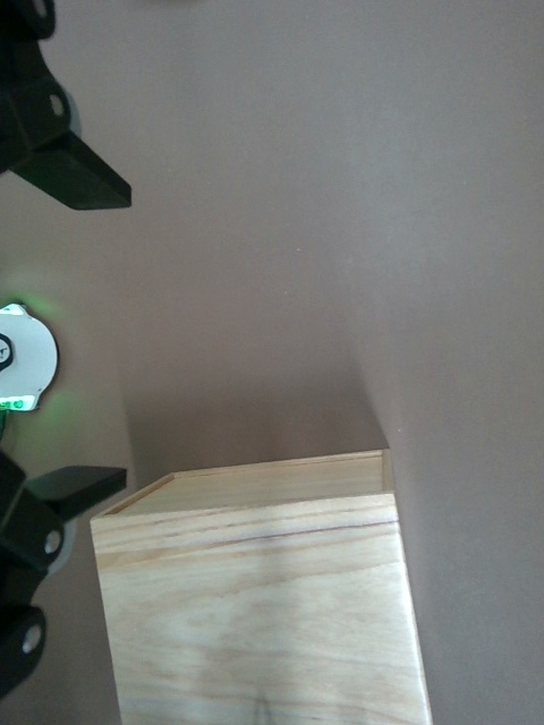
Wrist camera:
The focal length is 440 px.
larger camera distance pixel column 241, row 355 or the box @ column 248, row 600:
pixel column 241, row 355
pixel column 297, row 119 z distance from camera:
0.65 meters
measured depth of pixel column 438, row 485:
0.61 meters
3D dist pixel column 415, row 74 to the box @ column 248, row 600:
0.71 meters
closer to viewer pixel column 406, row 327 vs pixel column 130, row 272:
pixel column 406, row 327
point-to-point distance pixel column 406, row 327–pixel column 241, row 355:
0.25 meters
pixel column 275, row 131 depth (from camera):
0.66 meters
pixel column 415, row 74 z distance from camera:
0.61 meters
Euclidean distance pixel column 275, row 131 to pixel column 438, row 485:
0.57 meters
